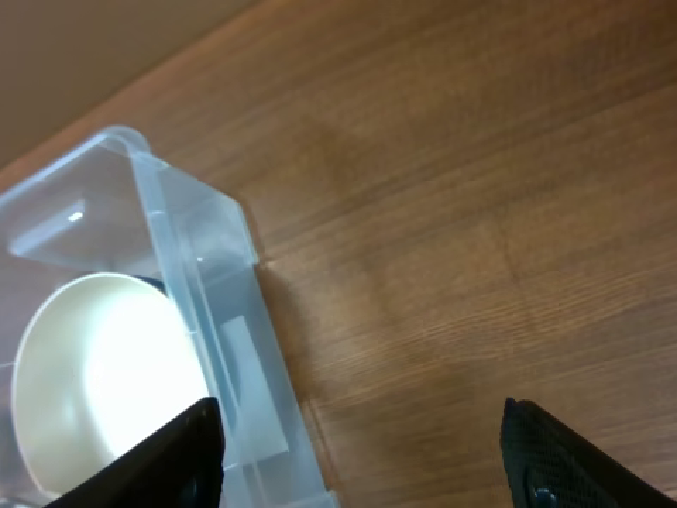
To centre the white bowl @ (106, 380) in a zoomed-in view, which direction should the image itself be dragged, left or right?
right
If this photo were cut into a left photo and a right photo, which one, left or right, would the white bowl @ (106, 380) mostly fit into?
left
